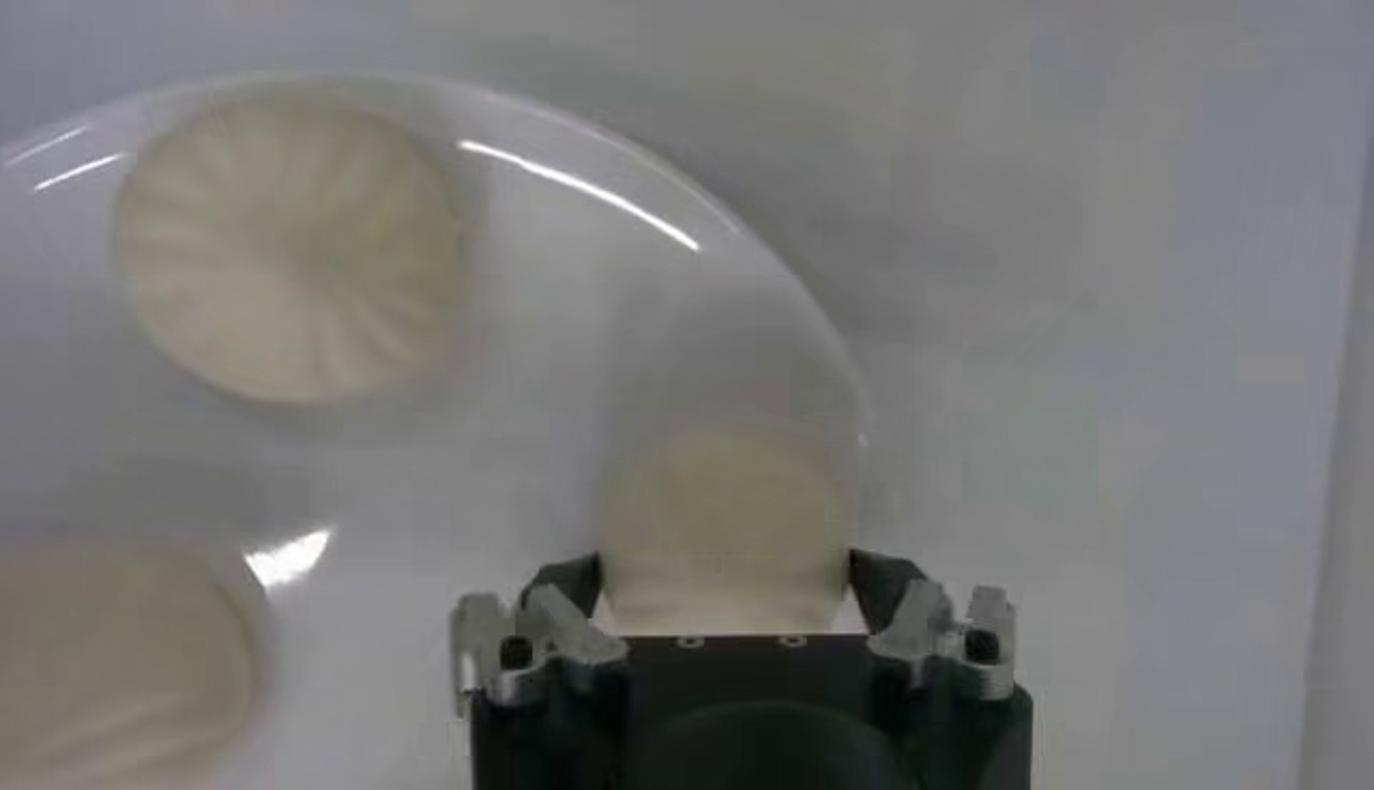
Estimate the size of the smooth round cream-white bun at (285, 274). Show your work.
Physical size ≈ 8.0 cm
Edges: (285, 93), (285, 400)
Size in pixels = 400 - 93 = 307 px
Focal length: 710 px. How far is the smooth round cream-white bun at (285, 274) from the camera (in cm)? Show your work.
Distance = focal length × physical size / size in pixels = 710 × 8.0 / 307 = 18.5 cm
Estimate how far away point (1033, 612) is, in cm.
26.9
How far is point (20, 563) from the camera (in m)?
0.183
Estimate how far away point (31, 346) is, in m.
0.179
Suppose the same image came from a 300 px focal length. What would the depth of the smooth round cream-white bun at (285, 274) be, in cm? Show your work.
Distance = focal length × physical size / size in pixels = 300 × 8.0 / 307 = 7.8 cm
